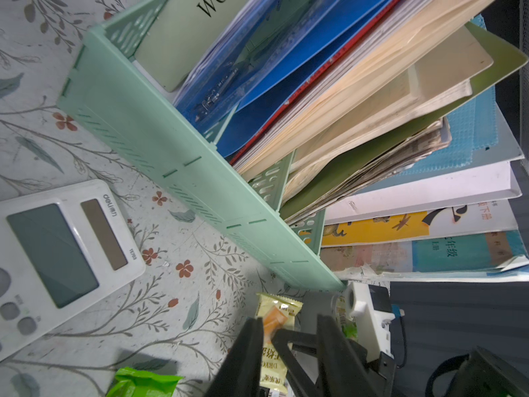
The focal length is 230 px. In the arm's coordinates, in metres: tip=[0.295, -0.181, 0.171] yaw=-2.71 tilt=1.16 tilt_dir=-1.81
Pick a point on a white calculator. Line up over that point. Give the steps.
White calculator: pixel (53, 250)
Where the gripper would land: (127, 307)
Offset right in the image ≈ -0.054 m
Offset up in the image ≈ 0.036 m
Image right, in the arm's axes = (cos(yaw), sin(yaw)) = (cos(-2.71), sin(-2.71)) = (-0.908, -0.418)
Image up, in the arm's axes = (-sin(yaw), cos(yaw)) = (0.418, -0.908)
Move = offset right × image right + offset up × image up = -0.054 × (-0.908, -0.418) + 0.036 × (0.418, -0.908) = (0.064, -0.010) m
Target = tip + move = (0.295, -0.181) + (0.064, -0.010) = (0.359, -0.191) m
Length of the move = √(0.064² + (-0.010)²) = 0.065 m
Lined up already (within 0.02 m)? 0.065 ≥ 0.02, so no
